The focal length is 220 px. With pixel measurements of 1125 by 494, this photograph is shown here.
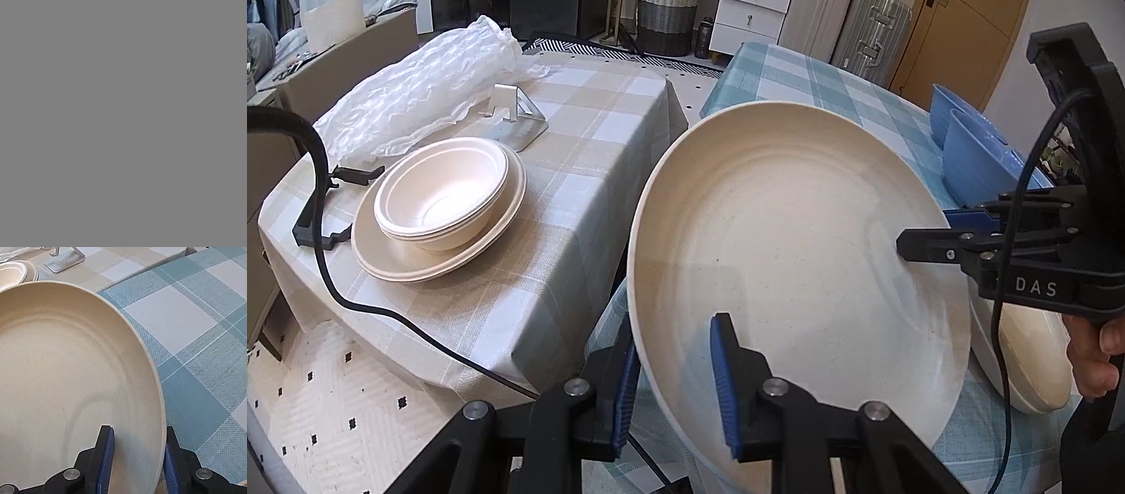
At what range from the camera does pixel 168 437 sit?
4.17 inches

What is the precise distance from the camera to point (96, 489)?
2.79 inches

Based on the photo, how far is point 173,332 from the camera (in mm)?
220

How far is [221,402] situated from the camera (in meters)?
0.182

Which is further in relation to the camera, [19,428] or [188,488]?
[19,428]

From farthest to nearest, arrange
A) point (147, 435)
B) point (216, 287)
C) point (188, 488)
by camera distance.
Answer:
point (216, 287) → point (147, 435) → point (188, 488)

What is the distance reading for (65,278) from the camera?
1.387 ft

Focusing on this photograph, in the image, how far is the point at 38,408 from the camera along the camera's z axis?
15.4 centimetres

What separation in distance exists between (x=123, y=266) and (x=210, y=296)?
0.855 feet

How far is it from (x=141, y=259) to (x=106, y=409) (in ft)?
1.420

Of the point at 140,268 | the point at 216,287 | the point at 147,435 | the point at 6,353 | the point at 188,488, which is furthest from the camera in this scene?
the point at 140,268

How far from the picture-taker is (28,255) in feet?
1.541

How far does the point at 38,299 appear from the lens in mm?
155

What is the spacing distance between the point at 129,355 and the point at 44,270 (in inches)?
16.39

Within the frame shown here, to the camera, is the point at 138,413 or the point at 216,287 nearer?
the point at 138,413

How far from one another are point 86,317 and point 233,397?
0.146m

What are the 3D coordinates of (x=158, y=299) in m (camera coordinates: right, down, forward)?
(0.040, -0.084, 0.245)

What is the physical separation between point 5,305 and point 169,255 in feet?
1.454

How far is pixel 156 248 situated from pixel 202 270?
268mm

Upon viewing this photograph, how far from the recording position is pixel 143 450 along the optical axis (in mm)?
117

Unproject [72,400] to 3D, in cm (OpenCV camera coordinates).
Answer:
(-3.6, 2.1, 15.0)

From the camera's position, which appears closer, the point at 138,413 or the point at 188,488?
the point at 188,488

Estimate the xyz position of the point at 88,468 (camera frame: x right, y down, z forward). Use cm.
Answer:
(-1.5, 4.0, 8.3)
